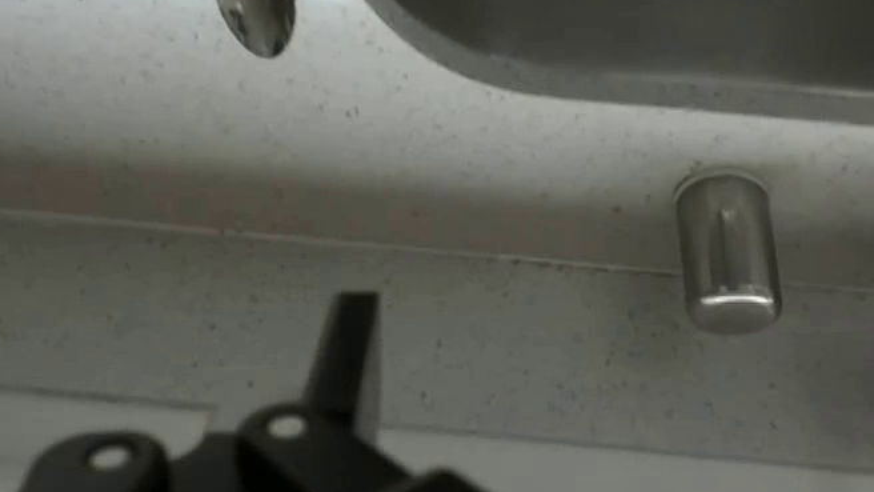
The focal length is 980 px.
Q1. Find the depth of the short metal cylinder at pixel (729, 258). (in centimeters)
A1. 44.1 cm

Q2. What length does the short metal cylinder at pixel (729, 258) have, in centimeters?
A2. 7.7 cm

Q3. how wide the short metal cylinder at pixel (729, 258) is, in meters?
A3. 0.042 m

